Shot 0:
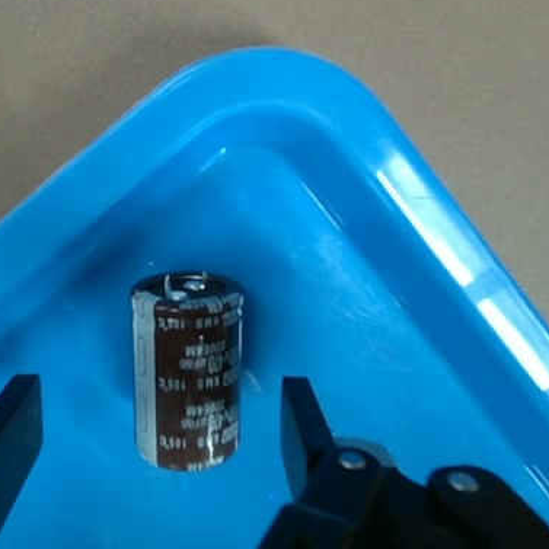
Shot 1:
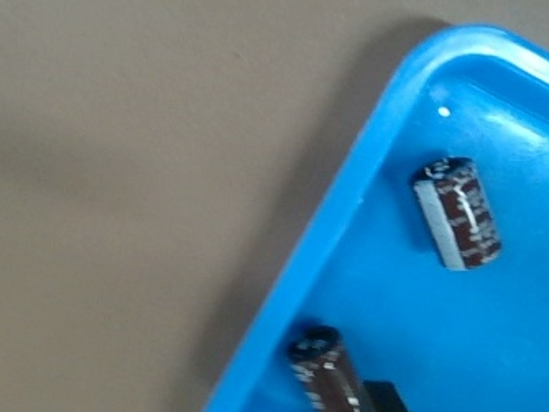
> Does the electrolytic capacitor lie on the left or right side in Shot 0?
left
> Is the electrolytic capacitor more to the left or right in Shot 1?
right
